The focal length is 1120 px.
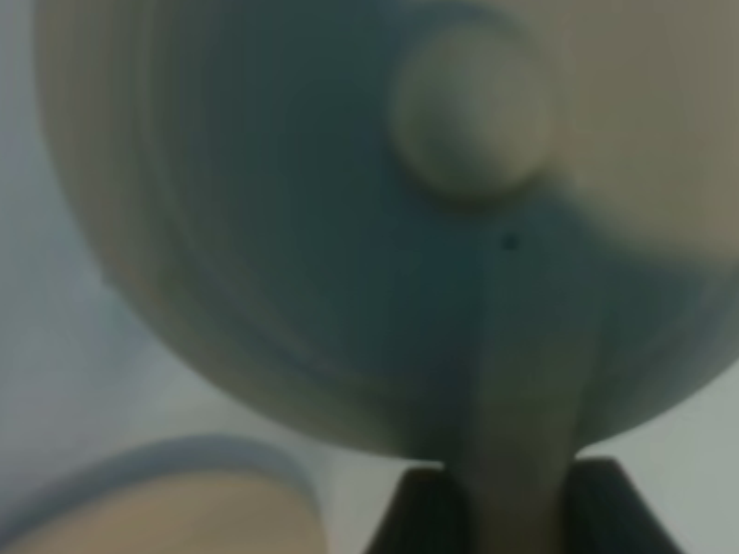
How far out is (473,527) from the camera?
0.362 ft

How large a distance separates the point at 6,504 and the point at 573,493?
0.478ft

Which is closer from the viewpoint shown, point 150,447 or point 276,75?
point 276,75

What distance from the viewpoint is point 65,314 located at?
0.211m

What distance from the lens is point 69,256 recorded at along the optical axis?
20.7cm

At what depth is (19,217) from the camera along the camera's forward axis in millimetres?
196

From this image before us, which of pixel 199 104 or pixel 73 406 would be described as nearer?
pixel 199 104

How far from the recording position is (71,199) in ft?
0.640

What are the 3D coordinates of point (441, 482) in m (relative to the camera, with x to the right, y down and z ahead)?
(0.007, 0.020, 0.110)

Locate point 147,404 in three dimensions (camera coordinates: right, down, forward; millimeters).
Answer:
(-44, 25, 233)

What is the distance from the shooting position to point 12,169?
0.625 ft

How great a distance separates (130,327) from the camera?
222 mm

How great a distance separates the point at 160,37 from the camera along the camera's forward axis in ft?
0.525

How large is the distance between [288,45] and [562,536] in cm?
8.1

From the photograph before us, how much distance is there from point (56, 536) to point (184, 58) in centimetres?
11.4

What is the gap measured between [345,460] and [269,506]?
0.101 feet

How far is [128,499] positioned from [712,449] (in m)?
0.256

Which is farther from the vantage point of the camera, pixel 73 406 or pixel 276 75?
pixel 73 406

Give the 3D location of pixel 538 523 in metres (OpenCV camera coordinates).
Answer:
(0.016, 0.024, 0.110)

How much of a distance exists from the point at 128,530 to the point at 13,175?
0.284 feet

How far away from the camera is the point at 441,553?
0.318 ft
